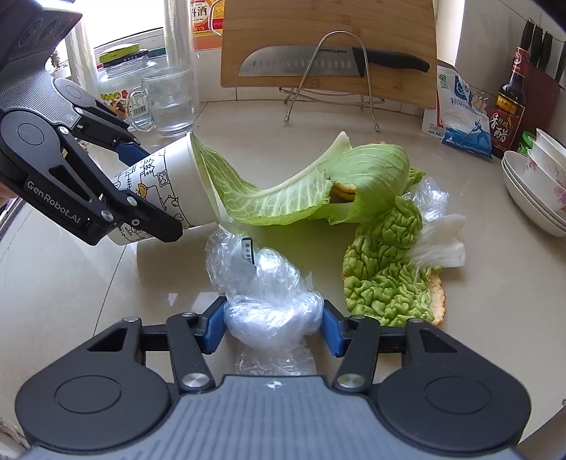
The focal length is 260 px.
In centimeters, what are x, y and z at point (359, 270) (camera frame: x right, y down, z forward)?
(5.2, 1.7, 15.8)

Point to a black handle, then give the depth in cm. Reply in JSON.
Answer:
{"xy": [396, 59], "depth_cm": 29.4}

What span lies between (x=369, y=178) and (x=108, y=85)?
418 millimetres

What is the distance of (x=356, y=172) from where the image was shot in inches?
6.24

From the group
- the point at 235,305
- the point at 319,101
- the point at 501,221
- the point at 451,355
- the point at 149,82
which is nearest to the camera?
the point at 451,355

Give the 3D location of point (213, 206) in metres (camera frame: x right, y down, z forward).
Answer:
(-0.041, -0.024, 0.171)

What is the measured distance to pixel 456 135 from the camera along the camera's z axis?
342 millimetres

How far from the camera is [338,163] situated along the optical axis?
178 mm

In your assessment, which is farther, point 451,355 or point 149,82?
point 149,82

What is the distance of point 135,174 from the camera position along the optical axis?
0.156 meters

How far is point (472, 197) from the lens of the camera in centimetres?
26.4

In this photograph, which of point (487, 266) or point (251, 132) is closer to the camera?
point (487, 266)

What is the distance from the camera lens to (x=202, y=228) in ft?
0.718

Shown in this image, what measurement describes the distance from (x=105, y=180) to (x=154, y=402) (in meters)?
0.119

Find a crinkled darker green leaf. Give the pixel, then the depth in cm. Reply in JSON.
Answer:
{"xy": [382, 268], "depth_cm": 15.8}

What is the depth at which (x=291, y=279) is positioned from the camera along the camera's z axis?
0.128 metres

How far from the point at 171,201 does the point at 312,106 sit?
0.364 metres

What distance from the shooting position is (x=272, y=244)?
21.0cm

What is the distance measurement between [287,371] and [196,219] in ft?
0.374

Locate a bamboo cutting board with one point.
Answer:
(389, 21)
